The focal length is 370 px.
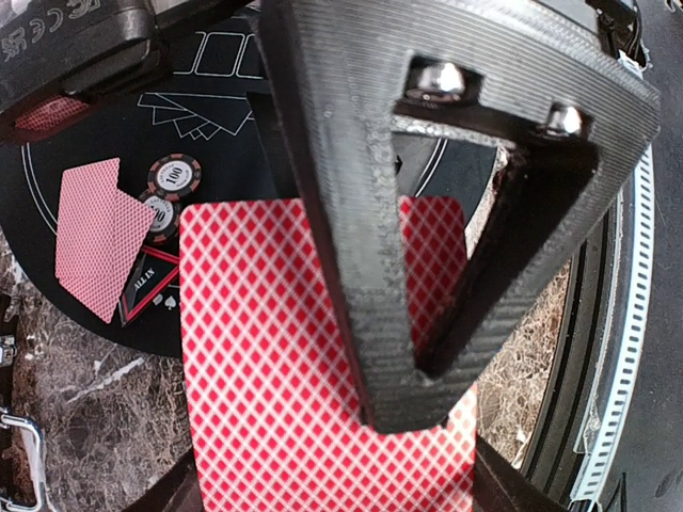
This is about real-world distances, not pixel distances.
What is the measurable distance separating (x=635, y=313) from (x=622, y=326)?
0.03 m

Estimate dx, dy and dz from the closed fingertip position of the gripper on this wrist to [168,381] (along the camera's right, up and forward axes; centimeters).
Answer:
(-12.0, -3.5, 14.3)

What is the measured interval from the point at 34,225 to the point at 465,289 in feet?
1.05

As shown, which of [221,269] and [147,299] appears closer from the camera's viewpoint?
[221,269]

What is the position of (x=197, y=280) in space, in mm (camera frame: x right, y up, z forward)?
(-28, -5, 72)

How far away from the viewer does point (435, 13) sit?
1.35 inches

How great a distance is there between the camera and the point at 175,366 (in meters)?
0.24

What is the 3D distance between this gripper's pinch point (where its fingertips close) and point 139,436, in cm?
21.6

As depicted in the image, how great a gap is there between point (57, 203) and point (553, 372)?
0.44 meters

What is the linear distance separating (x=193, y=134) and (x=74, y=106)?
193 millimetres

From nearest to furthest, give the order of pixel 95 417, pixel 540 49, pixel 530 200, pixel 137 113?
pixel 540 49, pixel 530 200, pixel 95 417, pixel 137 113

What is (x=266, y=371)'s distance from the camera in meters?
0.07

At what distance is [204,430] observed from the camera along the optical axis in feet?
0.23

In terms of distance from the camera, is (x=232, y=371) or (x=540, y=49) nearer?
(x=540, y=49)

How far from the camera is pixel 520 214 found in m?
0.06

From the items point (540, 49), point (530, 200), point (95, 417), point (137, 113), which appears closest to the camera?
point (540, 49)

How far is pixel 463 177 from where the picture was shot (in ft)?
0.89

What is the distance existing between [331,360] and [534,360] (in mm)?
261

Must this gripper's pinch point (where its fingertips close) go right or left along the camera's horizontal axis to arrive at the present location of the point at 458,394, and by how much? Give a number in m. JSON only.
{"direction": "right", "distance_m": 0.023}

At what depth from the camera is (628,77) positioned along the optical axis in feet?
0.13

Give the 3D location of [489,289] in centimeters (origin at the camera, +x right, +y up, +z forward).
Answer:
(2.9, -0.6, 6.2)

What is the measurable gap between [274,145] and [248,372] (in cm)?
7.5

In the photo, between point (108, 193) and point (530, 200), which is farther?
point (108, 193)

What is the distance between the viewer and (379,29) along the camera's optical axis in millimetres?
34

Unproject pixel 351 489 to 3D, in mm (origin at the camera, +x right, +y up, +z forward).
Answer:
(4, -51, 69)

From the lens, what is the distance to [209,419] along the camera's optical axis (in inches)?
2.71

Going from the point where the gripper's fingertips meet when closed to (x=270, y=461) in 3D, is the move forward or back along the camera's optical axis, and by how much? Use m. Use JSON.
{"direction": "back", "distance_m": 0.024}
